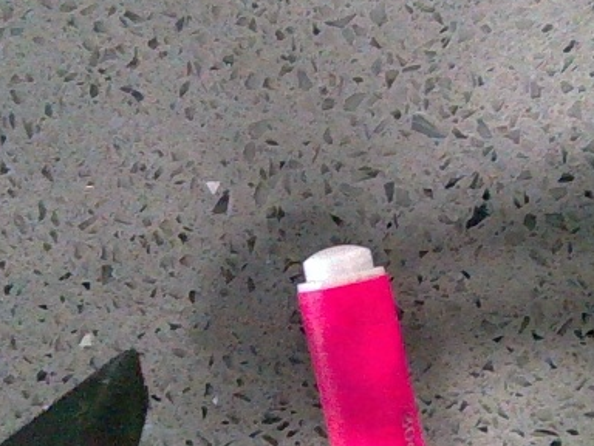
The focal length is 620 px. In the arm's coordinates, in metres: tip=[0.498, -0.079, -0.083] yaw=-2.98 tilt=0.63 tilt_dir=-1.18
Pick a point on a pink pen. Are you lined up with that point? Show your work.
Pink pen: pixel (373, 428)
Spot straight below the gripper: (380, 369)
Gap right in the image ≈ -0.002 m
Gap up in the image ≈ -0.010 m
Image right, in the arm's axes = (cos(yaw), sin(yaw)) = (cos(-2.98), sin(-2.98)) = (-0.987, -0.161)
Image up, in the arm's axes = (-sin(yaw), cos(yaw)) = (0.161, -0.987)
Move = gap right × image right + gap up × image up = -0.002 × (-0.987, -0.161) + (-0.010) × (0.161, -0.987) = (0.000, 0.010) m
Goal = tip + move = (0.498, -0.079) + (0.000, 0.010) = (0.498, -0.069) m
Length of the move = √(0.000² + 0.010²) = 0.010 m
Lined up (within 0.02 m)? 0.010 < 0.02, so yes
